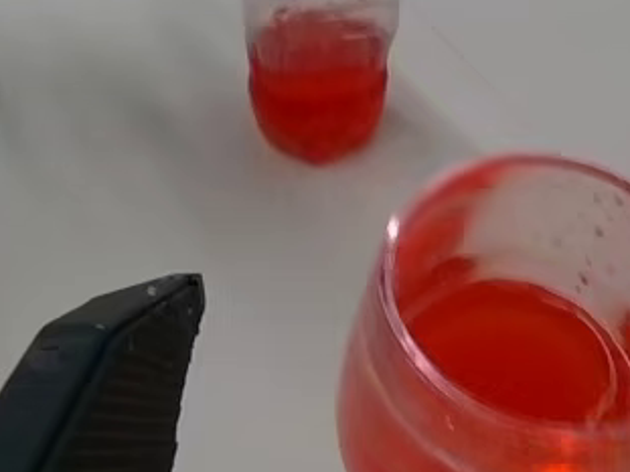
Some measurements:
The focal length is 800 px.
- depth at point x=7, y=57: 41 centimeters
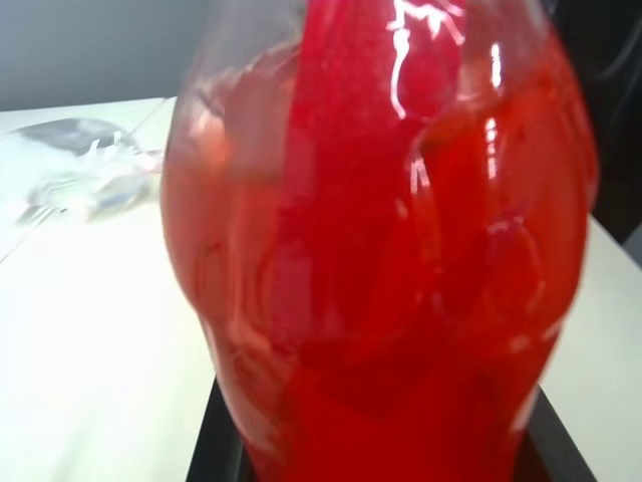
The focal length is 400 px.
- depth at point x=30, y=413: 18 centimeters
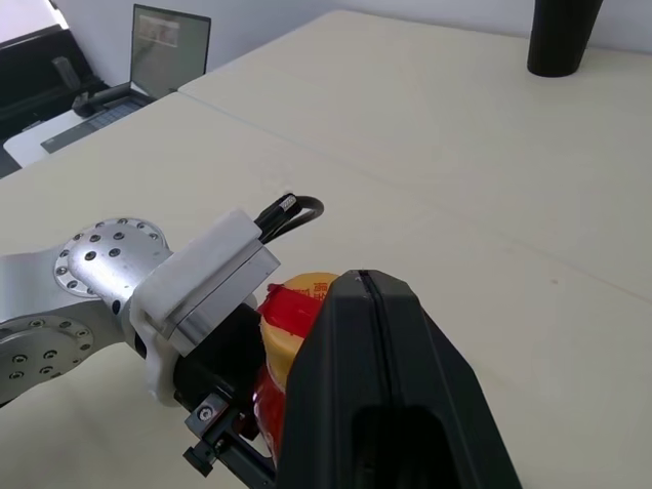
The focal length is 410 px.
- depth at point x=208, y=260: 14 centimeters
